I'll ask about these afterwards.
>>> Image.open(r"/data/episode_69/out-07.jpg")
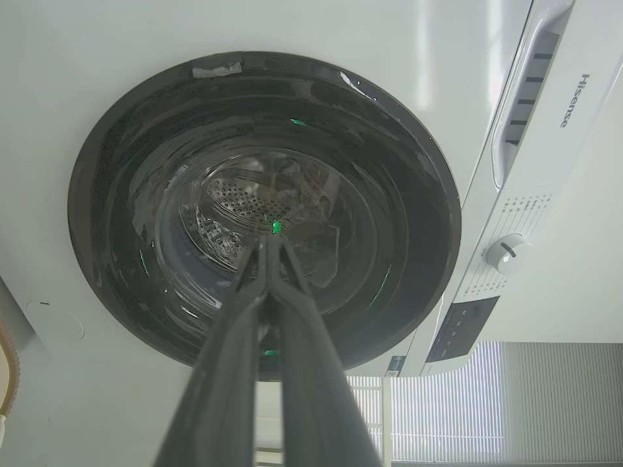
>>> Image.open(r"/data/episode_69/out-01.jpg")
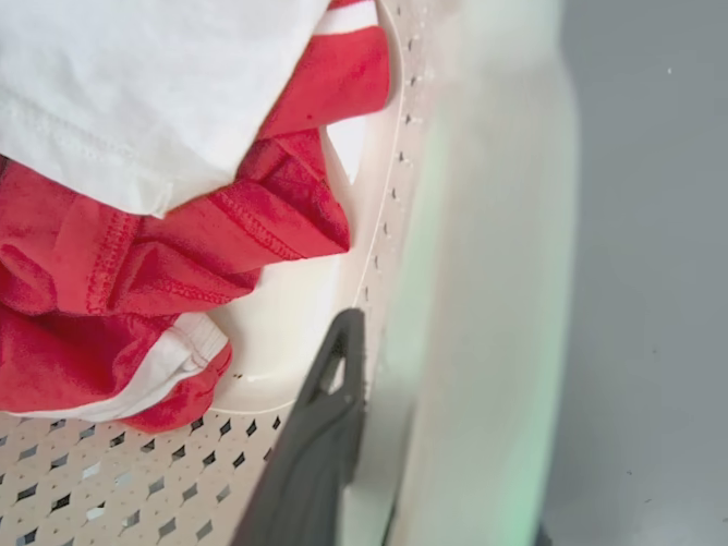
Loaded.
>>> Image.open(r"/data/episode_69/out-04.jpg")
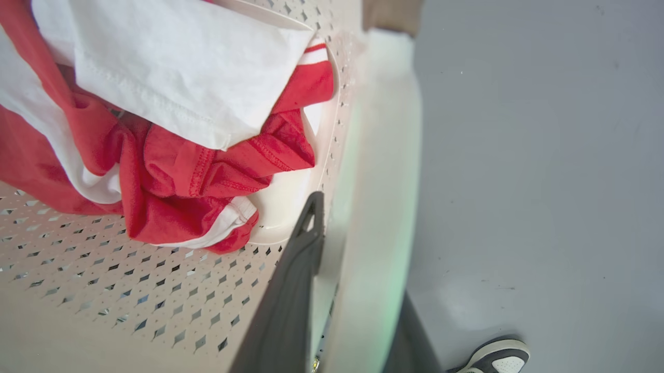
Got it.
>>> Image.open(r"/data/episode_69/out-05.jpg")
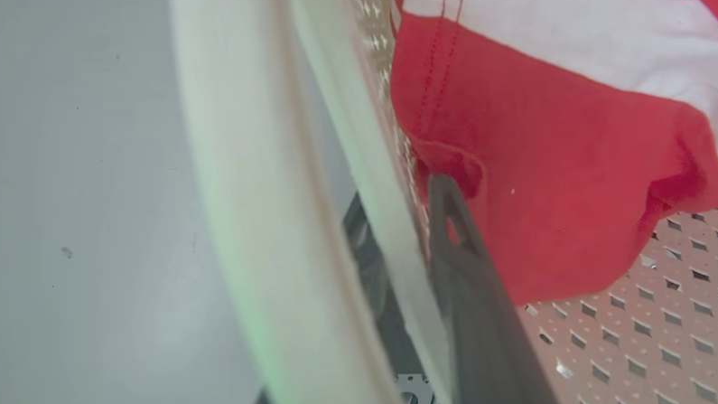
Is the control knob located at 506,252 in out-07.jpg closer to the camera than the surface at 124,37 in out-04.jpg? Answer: No
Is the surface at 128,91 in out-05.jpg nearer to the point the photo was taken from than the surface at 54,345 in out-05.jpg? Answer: Yes
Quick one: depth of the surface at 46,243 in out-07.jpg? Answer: Approx. 42.4 cm
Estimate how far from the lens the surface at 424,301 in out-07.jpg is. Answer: Approx. 43.7 cm
